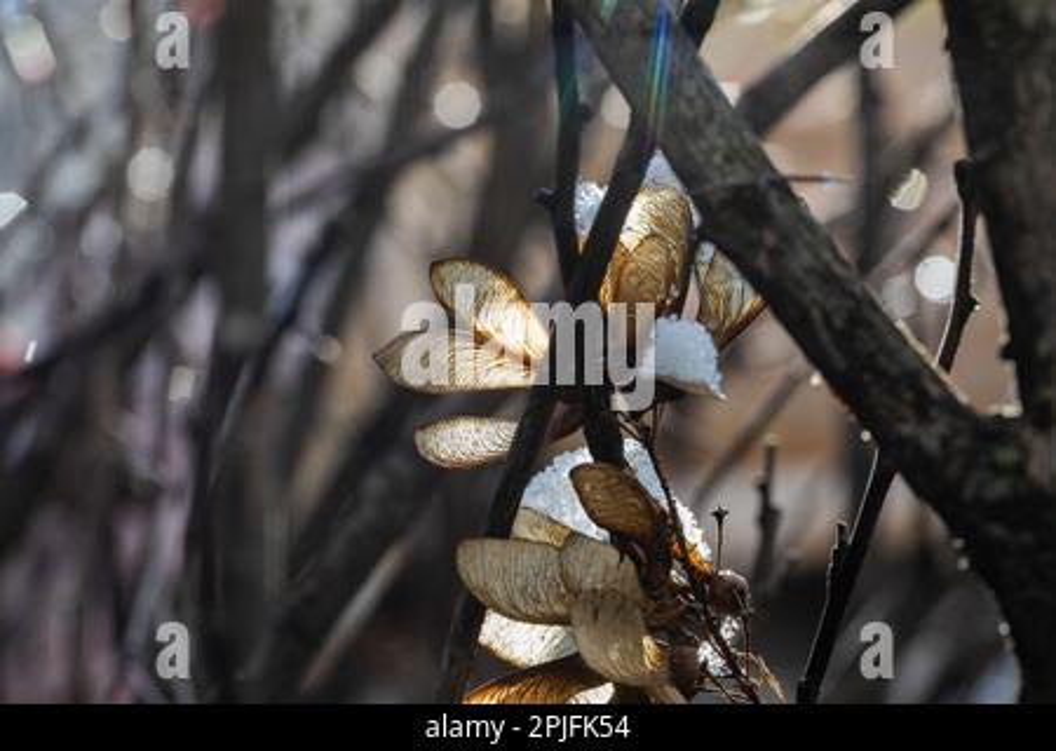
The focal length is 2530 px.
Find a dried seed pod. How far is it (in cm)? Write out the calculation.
Position in the image: (449, 364)
Opposite edges: (374, 355), (533, 376)
Span in the image = √((533 - 374)² + (376 - 355)²) = 160 px
True span ≈ 2.9 cm
Distance = focal length × true span / span in the image = 2530 × 2.9 / 160 = 45.9 cm
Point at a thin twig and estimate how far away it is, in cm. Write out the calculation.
Position in the image: (885, 468)
Opposite edges: (801, 702), (970, 167)
Span in the image = √((970 - 801)² + (702 - 167)²) = 561 px
True span ≈ 10.3 cm
Distance = focal length × true span / span in the image = 2530 × 10.3 / 561 = 46.5 cm
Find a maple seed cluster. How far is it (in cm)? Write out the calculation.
Position in the image: (634, 529)
Opposite edges: (583, 186), (611, 698)
Span in the image = √((611 - 583)² + (698 - 186)²) = 513 px
True span ≈ 8.8 cm
Distance = focal length × true span / span in the image = 2530 × 8.8 / 513 = 43.4 cm
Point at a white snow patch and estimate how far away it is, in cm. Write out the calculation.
Position in the image: (571, 510)
Opposite edges: (529, 484), (691, 512)
Span in the image = √((691 - 529)² + (512 - 484)²) = 164 px
True span ≈ 3.0 cm
Distance = focal length × true span / span in the image = 2530 × 3.0 / 164 = 46.3 cm
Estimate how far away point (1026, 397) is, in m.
0.419
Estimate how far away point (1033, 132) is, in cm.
41.2
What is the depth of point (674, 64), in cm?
42.0
